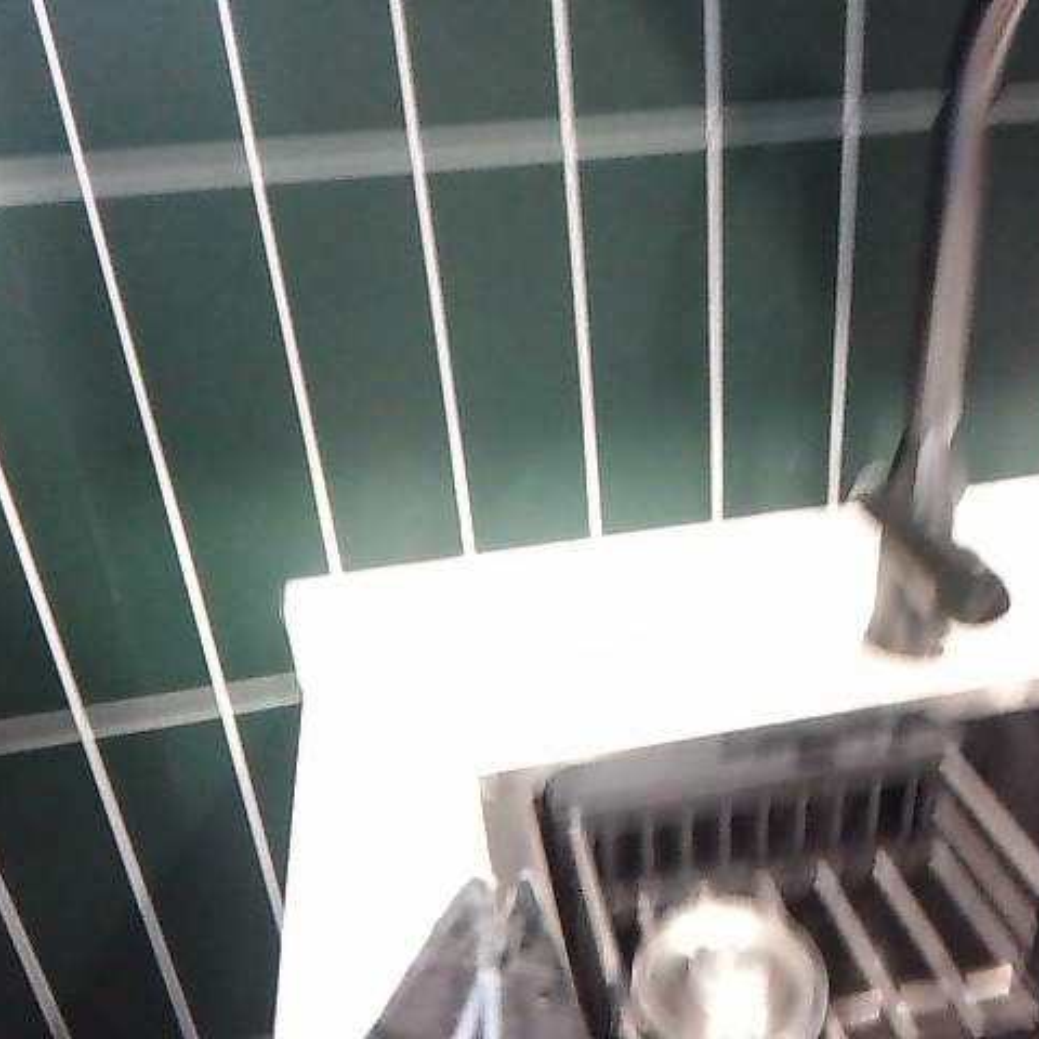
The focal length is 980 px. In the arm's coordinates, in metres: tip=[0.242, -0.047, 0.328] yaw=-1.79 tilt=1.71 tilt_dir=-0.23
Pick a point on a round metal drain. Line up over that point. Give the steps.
Round metal drain: at (732, 977)
Going straight down, the gripper lands: below the image
Gap right in the image ≈ 0.042 m
Gap up in the image ≈ 0.262 m
Image right, in the arm's axes = (cos(yaw), sin(yaw)) = (cos(-1.79), sin(-1.79)) = (-0.217, -0.976)
Image up, in the arm's axes = (-sin(yaw), cos(yaw)) = (0.976, -0.217)
Move = gap right * image right + gap up * image up = 0.042 * (-0.217, -0.976) + 0.262 * (0.976, -0.217) = (0.247, -0.098) m
New position = tip + move = (0.242, -0.047) + (0.247, -0.098) = (0.489, -0.145) m
Length of the move = sqrt(0.247^2 + (-0.098)^2) = 0.266 m
Lined up already (within 0.02 m)? 0.266 >= 0.02, so no
